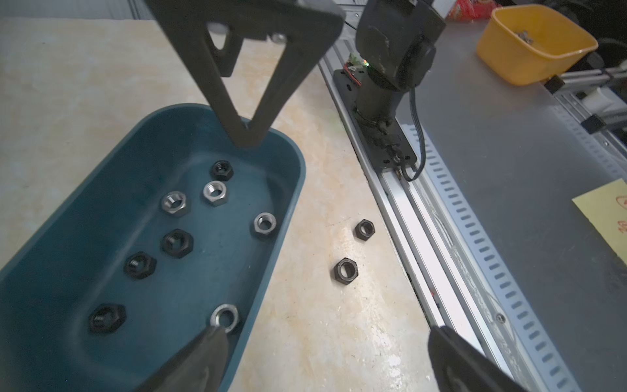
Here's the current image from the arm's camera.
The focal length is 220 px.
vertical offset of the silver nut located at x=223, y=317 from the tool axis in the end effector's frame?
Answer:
down: 8.8 cm
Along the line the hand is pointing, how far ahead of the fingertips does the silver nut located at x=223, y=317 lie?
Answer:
about 7.7 cm
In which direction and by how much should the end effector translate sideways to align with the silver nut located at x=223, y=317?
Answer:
left: 9.0 cm
